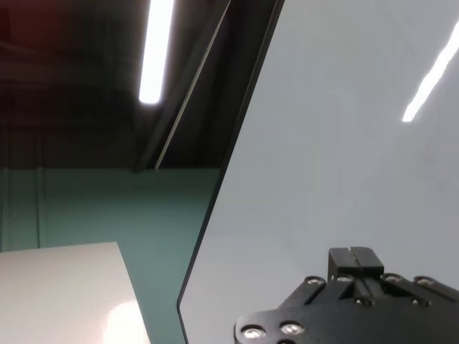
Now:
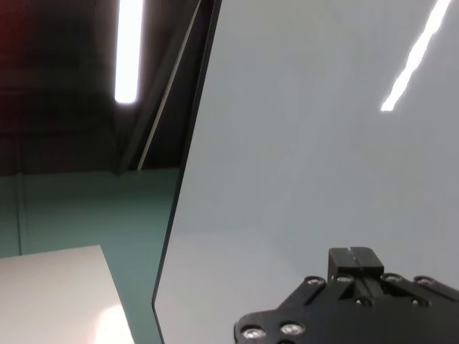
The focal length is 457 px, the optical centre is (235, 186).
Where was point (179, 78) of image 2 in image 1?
[201, 80]
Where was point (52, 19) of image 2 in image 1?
[80, 16]
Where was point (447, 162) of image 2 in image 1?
out of view
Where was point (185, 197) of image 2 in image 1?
[223, 203]
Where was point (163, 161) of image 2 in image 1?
[180, 162]
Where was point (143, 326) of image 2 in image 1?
[157, 326]
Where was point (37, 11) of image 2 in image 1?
[66, 8]
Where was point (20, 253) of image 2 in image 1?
[38, 246]
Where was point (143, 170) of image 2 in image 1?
[160, 169]
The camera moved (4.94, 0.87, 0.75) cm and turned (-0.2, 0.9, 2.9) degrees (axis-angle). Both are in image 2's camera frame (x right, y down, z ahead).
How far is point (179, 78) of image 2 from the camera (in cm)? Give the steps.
Same point in image 1: (201, 80)
Lens distortion: small
With the camera's turn undone = (201, 80) rotated by (0.2, -0.9, -2.9) degrees = (188, 80)
Parallax in x = 188 - 179 = 9 px, too small to triangulate
Depth ≈ 257.4 cm
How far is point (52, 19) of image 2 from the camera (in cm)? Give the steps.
Same point in image 1: (80, 16)
Lens distortion: small
With the camera's turn undone = (80, 16) rotated by (0.2, -0.9, -2.9) degrees = (63, 22)
Parallax in x = 63 - 52 = 11 px
Pixels from centre = 63 - 235 = -172 px
Depth = (focal length · move right - pixels from centre · move ahead) / parallax = (457 · 4.94 - (-172) · 0.75) / 11 = (2257.58 - (-129)) / 11 = 2386.58 / 11 = 217.0 cm
